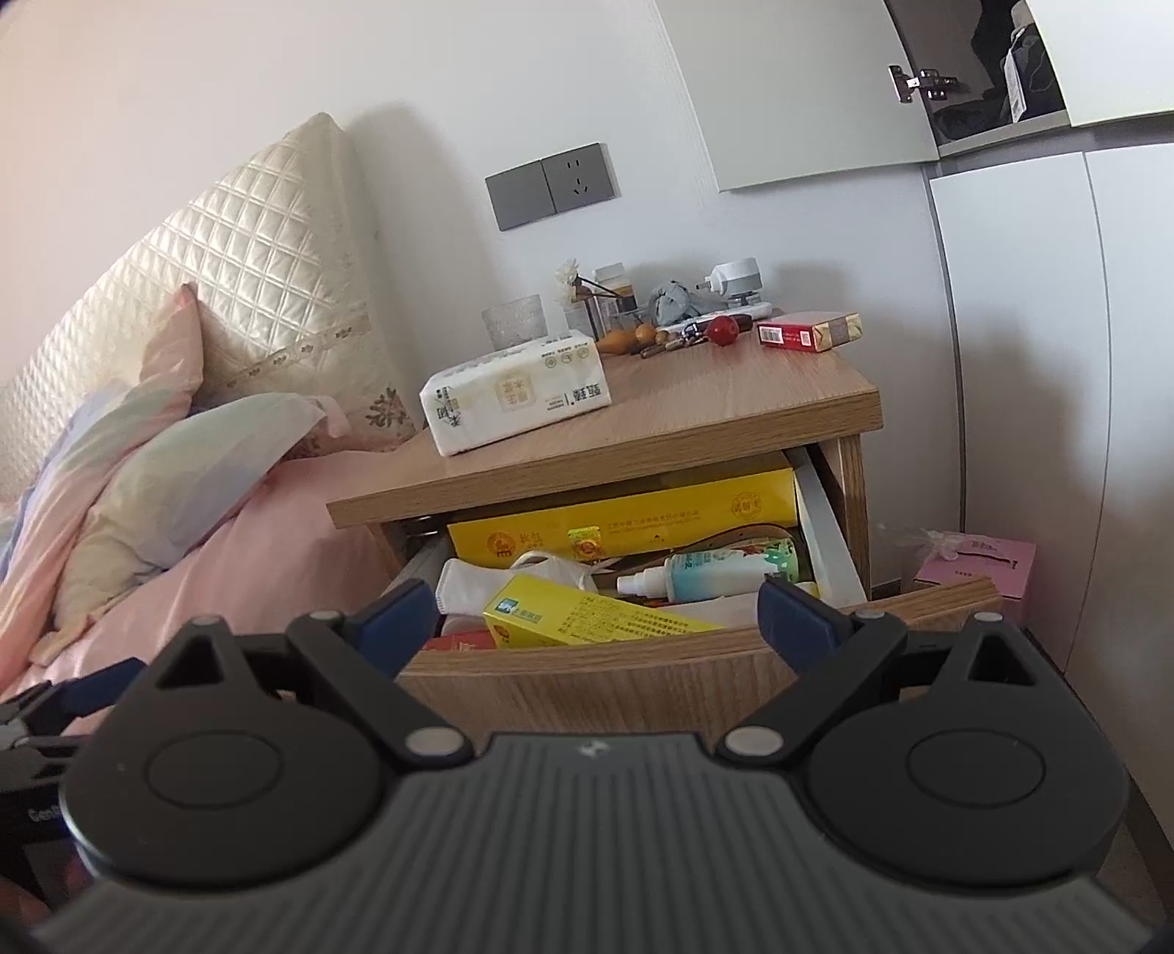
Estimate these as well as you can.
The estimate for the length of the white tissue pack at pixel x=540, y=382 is fourteen centimetres.
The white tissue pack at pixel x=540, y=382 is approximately six centimetres in width.
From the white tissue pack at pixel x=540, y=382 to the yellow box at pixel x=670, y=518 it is fourteen centimetres.
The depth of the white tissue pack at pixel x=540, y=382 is forty centimetres.
